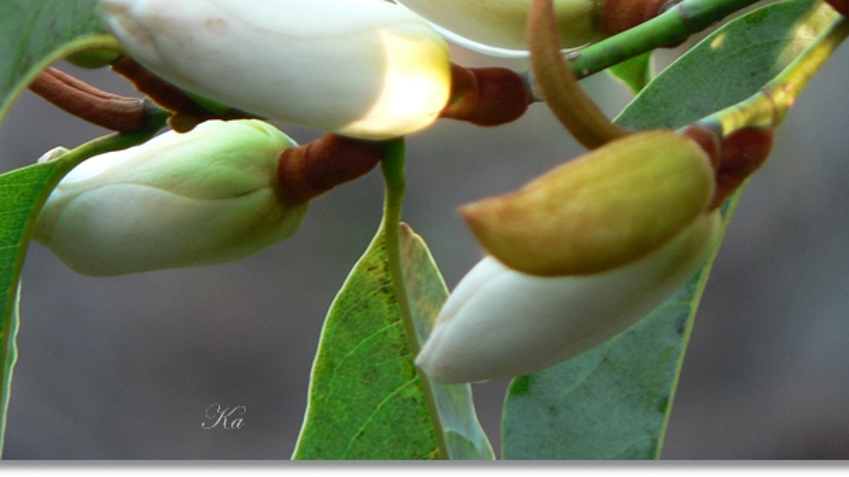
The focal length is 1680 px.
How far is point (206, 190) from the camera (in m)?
0.166
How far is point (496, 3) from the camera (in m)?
0.157
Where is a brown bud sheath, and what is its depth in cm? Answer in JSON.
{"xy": [562, 75], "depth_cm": 12.6}
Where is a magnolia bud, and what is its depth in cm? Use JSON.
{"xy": [277, 41], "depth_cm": 13.9}
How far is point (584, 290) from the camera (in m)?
0.135
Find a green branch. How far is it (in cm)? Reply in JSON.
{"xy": [710, 7], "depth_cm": 15.3}
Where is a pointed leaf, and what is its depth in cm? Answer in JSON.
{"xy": [652, 348], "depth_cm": 18.1}
